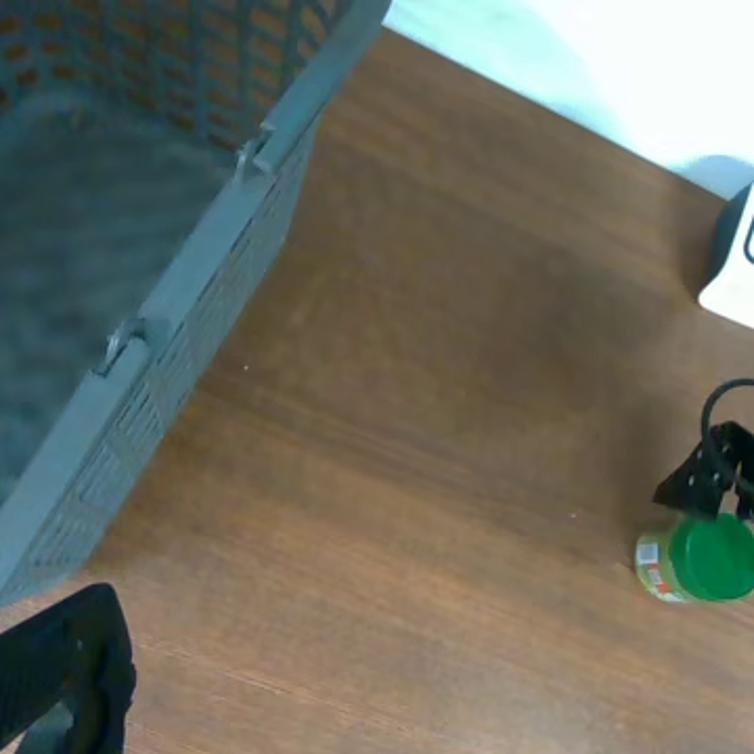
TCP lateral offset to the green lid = 7 inches right
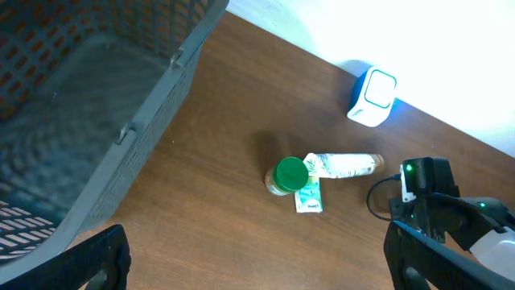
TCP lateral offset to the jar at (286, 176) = 2 inches right
